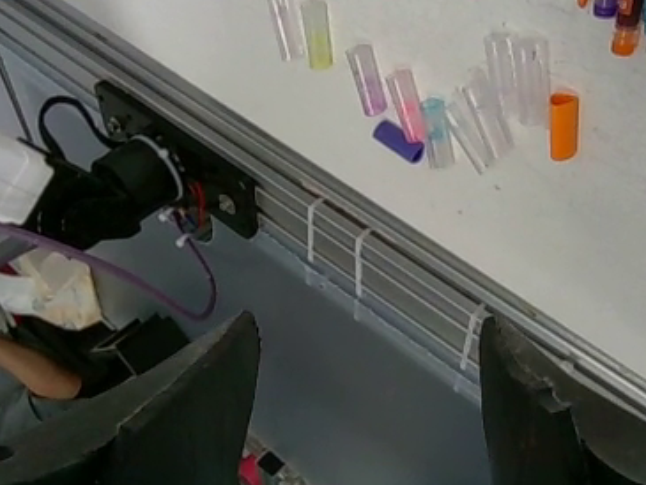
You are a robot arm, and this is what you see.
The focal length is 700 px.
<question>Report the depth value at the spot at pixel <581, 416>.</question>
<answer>About 8.8 cm.</answer>
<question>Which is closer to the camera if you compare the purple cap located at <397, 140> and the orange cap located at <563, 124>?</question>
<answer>The orange cap is nearer the lens.</answer>
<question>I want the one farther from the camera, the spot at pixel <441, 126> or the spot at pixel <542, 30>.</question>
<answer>The spot at pixel <441, 126>, it's more distant.</answer>
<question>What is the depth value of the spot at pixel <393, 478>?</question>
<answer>It's about 71.8 cm away.</answer>
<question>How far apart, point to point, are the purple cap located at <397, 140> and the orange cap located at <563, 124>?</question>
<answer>Just about 11.0 cm.</answer>
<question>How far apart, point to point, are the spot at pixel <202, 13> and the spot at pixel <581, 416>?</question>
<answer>44.5 cm</answer>
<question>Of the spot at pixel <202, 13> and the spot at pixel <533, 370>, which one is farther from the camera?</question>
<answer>The spot at pixel <202, 13> is further away.</answer>
